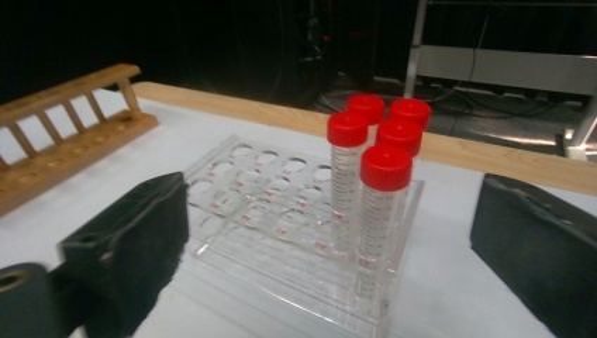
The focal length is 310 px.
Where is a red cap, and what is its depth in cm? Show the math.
Location: (386, 161)
Edge pixels: (361, 168), (410, 168)
Size in the image = 410 - 361 = 49 px
Physical size ~ 1.9 cm
Distance from the camera = focal length * physical size / size in the image = 310 * 1.9 / 49 = 12.0 cm
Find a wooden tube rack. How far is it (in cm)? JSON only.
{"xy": [48, 165], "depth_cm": 34.4}
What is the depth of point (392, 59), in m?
2.023
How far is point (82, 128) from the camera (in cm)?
40.0
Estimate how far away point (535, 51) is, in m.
1.559
